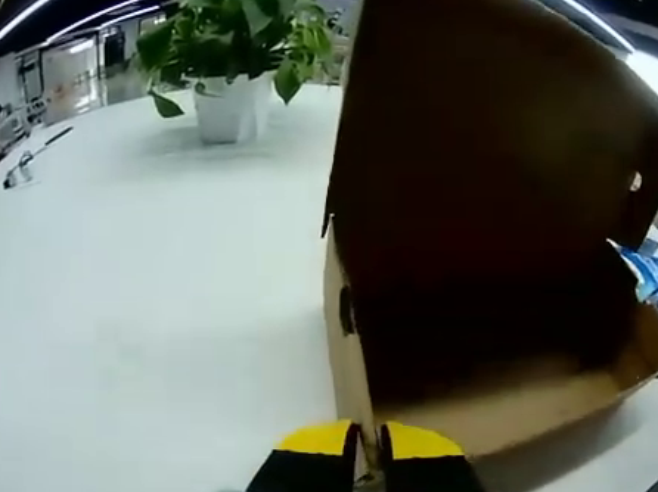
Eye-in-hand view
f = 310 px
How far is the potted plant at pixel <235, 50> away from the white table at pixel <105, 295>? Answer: About 0.358 m
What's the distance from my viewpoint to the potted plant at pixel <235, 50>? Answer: About 0.374 m
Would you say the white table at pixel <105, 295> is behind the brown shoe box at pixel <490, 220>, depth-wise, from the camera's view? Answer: Yes
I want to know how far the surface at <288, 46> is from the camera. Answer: About 0.436 m
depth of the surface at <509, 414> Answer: About 0.170 m
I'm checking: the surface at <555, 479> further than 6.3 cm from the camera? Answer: Yes
